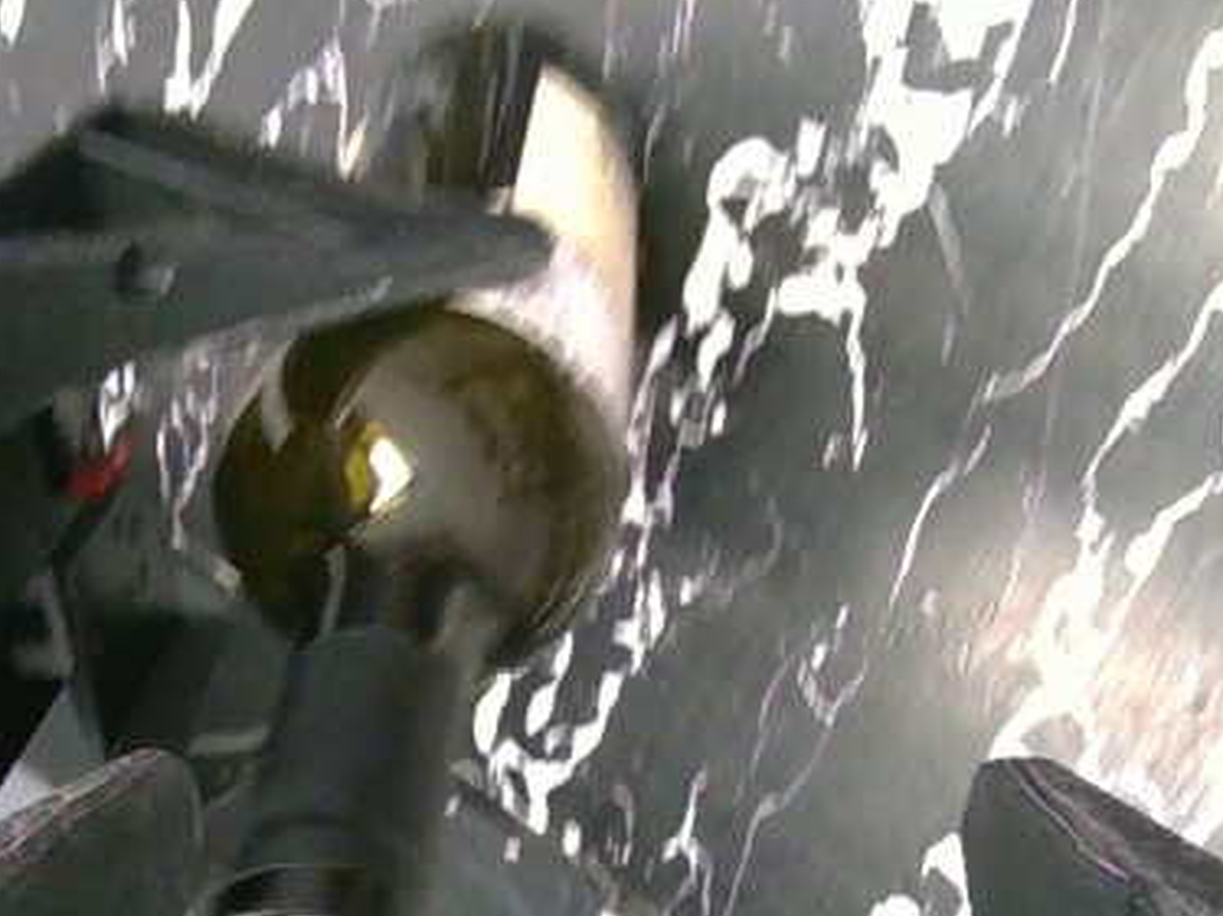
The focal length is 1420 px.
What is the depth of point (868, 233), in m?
0.379
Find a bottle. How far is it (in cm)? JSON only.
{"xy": [416, 485], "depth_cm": 24.1}
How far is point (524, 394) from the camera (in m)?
0.250
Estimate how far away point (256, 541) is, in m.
0.250
